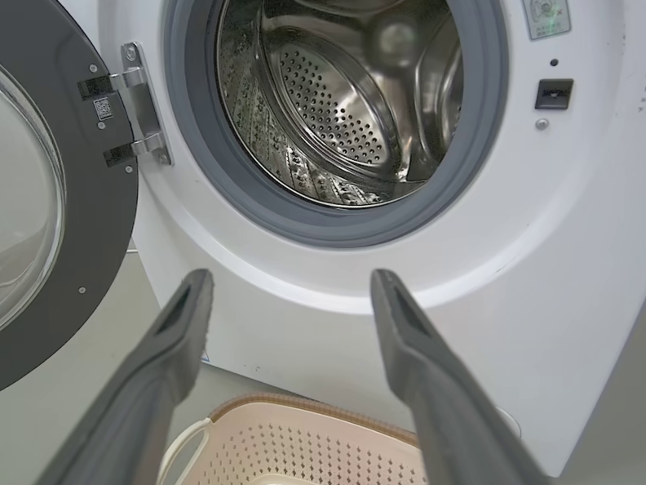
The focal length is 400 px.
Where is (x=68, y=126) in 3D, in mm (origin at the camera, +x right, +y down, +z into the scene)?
(-259, -119, 388)

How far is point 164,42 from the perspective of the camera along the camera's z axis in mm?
421

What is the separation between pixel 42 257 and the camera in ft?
1.28

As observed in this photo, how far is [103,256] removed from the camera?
45.1cm

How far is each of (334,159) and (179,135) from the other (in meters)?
0.40

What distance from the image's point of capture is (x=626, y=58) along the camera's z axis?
0.909 ft

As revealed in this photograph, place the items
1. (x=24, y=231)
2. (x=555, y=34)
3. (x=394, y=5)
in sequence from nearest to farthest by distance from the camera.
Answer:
(x=555, y=34), (x=24, y=231), (x=394, y=5)

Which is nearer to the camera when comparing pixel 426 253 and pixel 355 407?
pixel 426 253

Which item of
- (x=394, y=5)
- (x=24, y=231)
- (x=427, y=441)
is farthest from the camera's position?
(x=394, y=5)

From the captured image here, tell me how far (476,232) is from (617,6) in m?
0.20

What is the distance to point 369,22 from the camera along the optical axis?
2.287ft

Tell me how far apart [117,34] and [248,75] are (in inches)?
13.50

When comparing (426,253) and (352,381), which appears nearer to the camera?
(426,253)

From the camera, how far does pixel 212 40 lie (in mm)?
448

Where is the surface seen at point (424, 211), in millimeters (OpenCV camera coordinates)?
(98, -31, 407)

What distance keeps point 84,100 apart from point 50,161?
0.07 metres

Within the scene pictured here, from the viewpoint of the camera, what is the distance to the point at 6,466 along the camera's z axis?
1.928ft

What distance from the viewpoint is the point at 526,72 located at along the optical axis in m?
0.32

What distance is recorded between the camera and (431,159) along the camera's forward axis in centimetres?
77.4

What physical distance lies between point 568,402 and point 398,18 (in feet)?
1.99

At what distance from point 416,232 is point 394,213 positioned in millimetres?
30

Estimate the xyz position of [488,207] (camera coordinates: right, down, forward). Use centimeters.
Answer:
(15.0, -3.2, 38.4)

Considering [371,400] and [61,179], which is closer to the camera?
[61,179]
